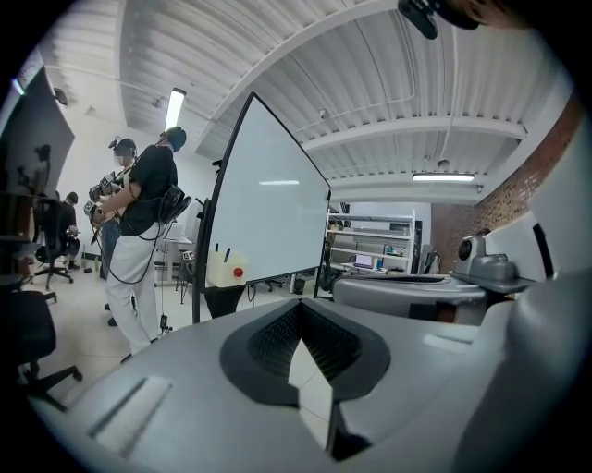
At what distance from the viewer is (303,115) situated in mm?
1708

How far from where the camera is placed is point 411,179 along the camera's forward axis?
2.462 m

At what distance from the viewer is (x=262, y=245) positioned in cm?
67.0

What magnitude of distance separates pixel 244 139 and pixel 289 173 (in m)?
0.359

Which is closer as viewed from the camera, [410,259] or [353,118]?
[353,118]

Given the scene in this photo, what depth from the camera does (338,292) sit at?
94 millimetres

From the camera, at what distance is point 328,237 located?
11.717 ft

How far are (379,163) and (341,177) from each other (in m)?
1.181

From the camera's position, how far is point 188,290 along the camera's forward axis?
177.3 cm

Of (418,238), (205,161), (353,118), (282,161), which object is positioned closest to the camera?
(282,161)

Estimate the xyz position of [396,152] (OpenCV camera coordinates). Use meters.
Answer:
(1.825, -1.517, 2.029)

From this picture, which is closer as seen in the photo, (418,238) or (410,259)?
(410,259)

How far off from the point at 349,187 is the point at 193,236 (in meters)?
3.877

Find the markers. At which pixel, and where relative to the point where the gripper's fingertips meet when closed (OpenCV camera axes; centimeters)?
(215, 248), offset (-26.7, -0.9, 29.9)

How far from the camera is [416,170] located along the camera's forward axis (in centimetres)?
229.5

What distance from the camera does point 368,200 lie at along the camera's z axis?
3439 mm

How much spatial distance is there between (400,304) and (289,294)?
2625mm

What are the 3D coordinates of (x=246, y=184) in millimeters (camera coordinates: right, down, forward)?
(-212, -214, 548)
